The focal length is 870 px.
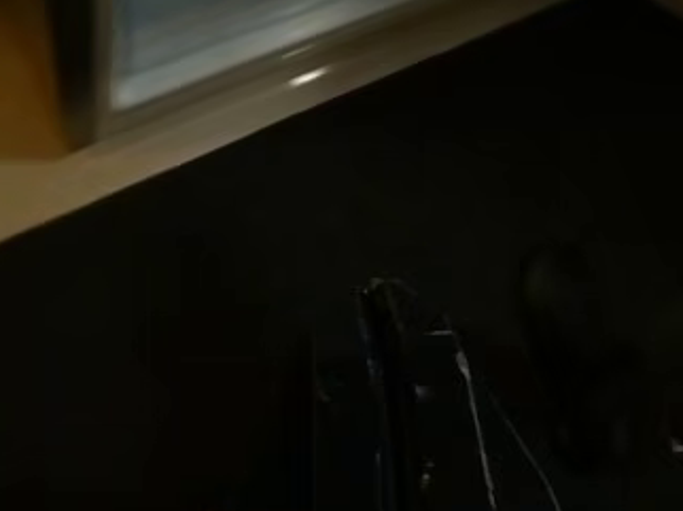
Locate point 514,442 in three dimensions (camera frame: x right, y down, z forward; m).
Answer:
(0.015, 0.016, 0.077)

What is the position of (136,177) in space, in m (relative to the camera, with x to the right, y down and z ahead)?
(-0.169, -0.065, 0.710)

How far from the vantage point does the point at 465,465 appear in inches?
2.90

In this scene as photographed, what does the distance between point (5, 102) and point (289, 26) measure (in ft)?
0.798

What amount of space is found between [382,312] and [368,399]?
1.2cm

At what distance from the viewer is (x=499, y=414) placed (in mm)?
79

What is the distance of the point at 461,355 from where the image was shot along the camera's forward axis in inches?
3.32

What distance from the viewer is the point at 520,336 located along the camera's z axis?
2.509ft

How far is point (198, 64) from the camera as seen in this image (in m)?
0.630

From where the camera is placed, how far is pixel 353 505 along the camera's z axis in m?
0.071

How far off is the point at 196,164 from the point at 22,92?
0.500 ft

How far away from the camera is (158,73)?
62.5 centimetres

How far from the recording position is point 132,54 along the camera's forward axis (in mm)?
578

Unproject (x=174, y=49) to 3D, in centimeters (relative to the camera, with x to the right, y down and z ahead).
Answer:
(-11.7, -14.5, 60.2)

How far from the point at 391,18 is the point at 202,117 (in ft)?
0.587

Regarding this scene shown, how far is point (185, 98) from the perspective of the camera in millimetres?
685
